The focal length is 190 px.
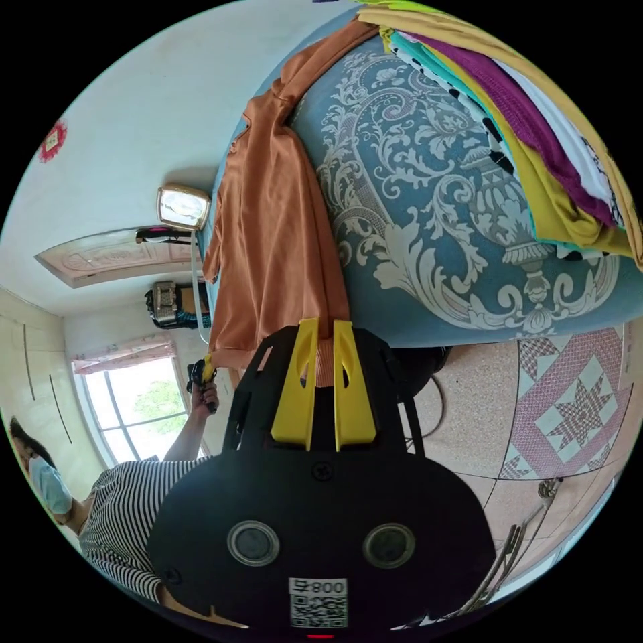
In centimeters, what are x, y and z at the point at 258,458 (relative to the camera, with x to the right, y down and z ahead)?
(-1.9, 3.9, 4.7)

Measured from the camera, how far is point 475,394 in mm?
502

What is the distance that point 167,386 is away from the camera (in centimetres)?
222.5

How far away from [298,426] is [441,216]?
0.17 metres

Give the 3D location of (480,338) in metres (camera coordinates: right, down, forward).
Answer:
(0.140, 0.010, 0.133)

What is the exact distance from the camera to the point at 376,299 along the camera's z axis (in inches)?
6.88

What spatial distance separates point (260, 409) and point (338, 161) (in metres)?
0.26

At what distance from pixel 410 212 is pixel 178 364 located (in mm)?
3220

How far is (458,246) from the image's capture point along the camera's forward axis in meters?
0.11

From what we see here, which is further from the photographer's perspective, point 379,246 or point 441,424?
point 441,424

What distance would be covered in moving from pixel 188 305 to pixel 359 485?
8.430 feet

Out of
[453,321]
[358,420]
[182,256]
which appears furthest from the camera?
[182,256]

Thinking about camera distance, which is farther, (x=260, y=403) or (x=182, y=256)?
(x=182, y=256)

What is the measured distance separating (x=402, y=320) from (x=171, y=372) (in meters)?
3.28

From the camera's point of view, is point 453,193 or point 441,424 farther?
point 441,424

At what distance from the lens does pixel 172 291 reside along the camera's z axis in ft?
5.77

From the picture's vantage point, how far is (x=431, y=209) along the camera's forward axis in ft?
0.39

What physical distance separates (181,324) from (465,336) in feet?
8.87

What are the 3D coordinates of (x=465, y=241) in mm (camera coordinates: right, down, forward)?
(103, -62, 105)

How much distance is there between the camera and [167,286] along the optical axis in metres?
1.72

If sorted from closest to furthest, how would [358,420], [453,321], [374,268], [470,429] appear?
[358,420]
[453,321]
[374,268]
[470,429]

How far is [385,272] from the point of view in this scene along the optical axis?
6.38 inches

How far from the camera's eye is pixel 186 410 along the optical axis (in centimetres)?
235.3
